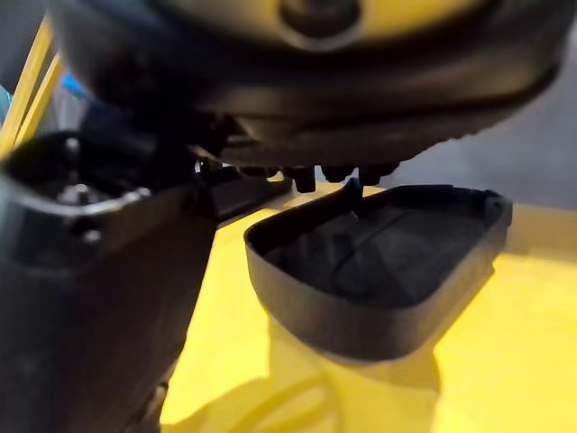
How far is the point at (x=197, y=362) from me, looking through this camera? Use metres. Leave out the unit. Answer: 0.142
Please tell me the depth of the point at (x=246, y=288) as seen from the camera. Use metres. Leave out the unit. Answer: 0.197
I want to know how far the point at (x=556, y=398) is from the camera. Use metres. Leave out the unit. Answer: 0.119
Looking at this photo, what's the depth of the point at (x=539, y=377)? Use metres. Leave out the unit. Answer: 0.129
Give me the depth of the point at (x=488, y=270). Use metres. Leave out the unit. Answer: 0.184
